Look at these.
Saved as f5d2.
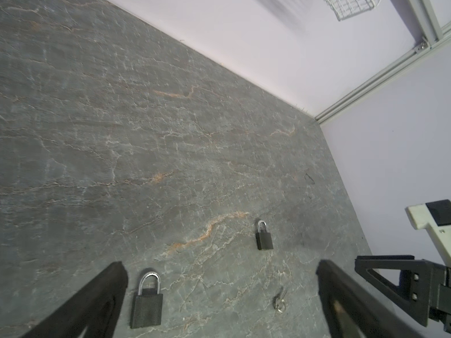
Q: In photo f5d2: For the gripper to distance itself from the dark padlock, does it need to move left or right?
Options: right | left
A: right
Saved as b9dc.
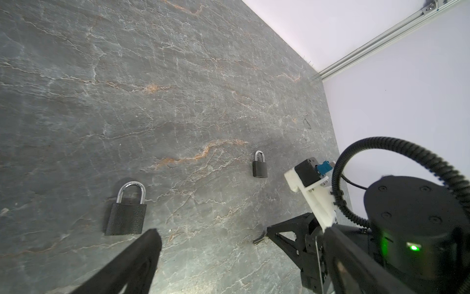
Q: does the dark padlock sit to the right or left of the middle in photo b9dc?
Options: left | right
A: left
